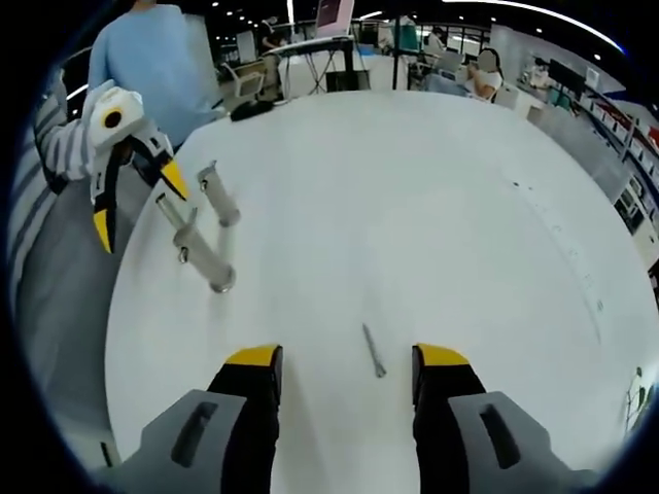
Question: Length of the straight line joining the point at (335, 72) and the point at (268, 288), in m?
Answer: About 2.242 meters

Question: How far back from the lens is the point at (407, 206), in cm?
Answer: About 21.2 centimeters

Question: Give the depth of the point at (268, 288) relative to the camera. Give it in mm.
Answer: About 166 millimeters

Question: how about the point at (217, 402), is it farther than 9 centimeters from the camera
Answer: Nope

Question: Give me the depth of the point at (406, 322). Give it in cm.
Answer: About 14.6 centimeters

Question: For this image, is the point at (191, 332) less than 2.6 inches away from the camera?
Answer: Nope

